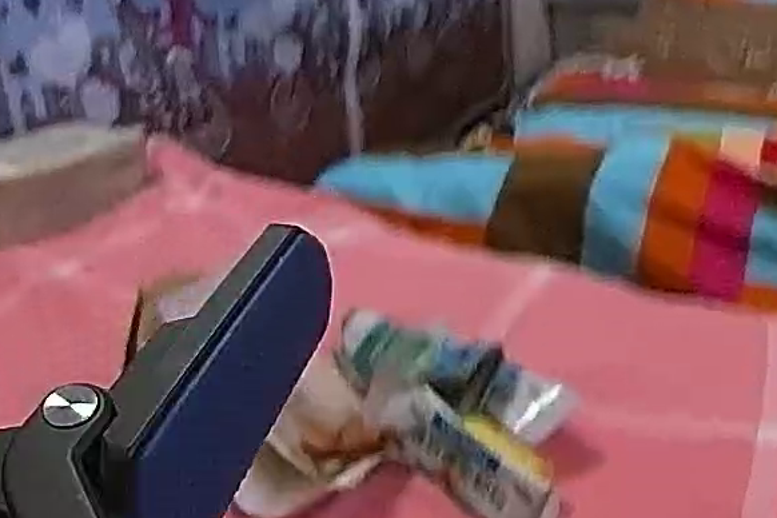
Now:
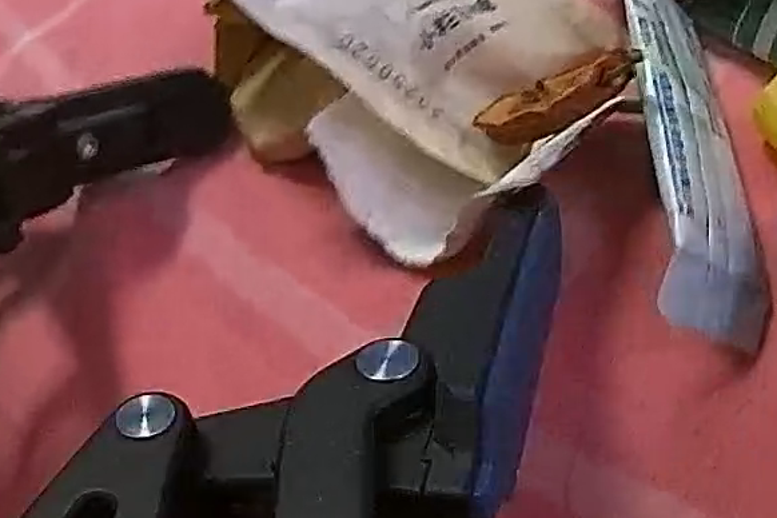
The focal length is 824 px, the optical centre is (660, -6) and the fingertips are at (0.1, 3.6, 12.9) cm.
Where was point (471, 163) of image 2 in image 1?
[300, 464]
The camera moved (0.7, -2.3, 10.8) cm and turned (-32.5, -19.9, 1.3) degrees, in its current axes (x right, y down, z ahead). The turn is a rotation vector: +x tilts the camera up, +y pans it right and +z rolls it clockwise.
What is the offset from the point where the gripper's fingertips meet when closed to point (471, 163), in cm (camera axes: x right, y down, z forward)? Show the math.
Same point in image 1: (300, 464)
Lens distortion: too large to triangulate
Depth by eye ~ 12.5 cm
Right of the camera ~ -3.0 cm
Down from the camera ~ 2.7 cm
From the fingertips = (right, down, depth) - fingertips = (-3.0, 2.7, 12.5) - (0.1, 3.6, 12.9) = (-3.1, -0.9, -0.4) cm
Is that point where the fingertips would close? maybe
